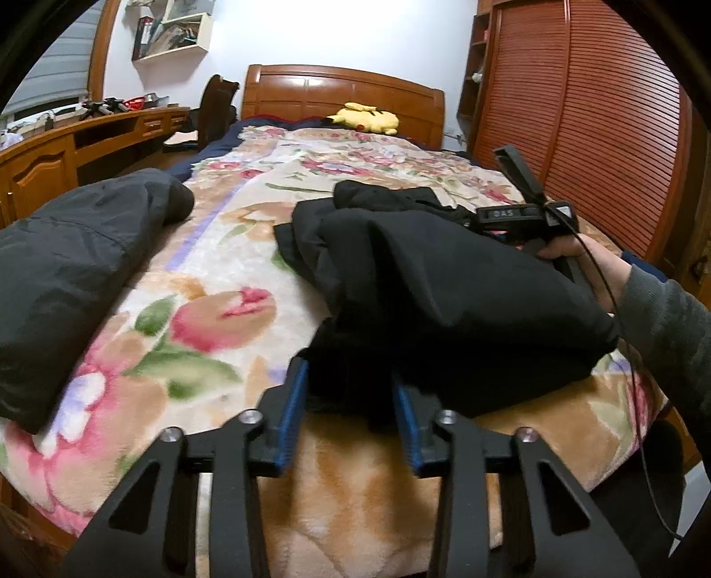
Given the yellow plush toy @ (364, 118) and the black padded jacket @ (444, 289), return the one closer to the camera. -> The black padded jacket
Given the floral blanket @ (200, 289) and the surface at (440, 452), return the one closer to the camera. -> The surface at (440, 452)
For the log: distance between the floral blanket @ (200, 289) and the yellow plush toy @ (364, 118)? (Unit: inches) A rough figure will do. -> Approximately 63 inches
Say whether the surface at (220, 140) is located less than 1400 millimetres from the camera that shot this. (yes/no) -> Yes
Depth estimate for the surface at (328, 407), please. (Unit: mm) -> Approximately 122 millimetres
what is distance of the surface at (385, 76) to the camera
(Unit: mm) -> Approximately 1390 millimetres
